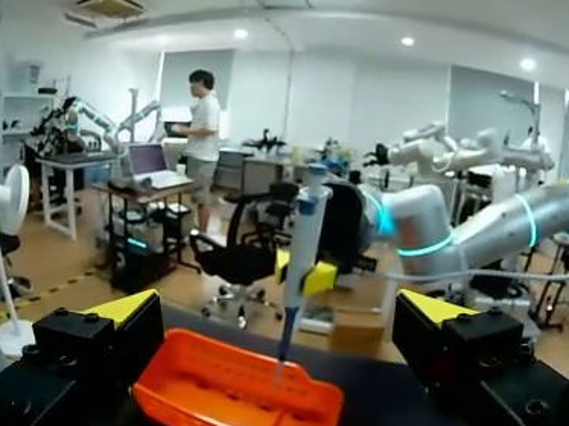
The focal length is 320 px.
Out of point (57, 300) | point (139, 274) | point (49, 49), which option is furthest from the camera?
point (49, 49)

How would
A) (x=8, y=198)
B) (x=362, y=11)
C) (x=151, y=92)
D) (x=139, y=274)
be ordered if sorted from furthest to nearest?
(x=151, y=92), (x=362, y=11), (x=139, y=274), (x=8, y=198)

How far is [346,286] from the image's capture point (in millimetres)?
2567

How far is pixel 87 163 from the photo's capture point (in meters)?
2.626

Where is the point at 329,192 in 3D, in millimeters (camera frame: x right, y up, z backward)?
(44, 20, -313)

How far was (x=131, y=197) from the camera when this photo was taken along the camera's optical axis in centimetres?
169.7

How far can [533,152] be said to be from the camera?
4.923 ft

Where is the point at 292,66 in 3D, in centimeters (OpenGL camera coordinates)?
(14.5, 231.9, -475.4)

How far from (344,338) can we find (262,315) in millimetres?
677

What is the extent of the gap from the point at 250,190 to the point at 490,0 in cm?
355.8

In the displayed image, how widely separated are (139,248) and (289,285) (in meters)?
2.416

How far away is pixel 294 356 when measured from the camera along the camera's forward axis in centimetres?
59.5

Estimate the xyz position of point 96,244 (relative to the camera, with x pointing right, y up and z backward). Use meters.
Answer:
(-1.751, -0.335, -2.665)

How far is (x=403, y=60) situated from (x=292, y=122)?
2048mm

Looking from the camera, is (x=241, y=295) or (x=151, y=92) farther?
(x=151, y=92)

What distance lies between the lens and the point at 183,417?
35.1 centimetres

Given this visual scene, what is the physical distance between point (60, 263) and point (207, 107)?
1927mm

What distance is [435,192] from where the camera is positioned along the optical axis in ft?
1.622

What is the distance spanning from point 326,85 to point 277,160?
163.9cm

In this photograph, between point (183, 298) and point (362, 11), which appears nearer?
point (183, 298)

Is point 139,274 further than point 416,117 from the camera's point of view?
No

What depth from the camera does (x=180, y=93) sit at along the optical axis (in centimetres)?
536.5

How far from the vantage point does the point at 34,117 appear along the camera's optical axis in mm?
3398
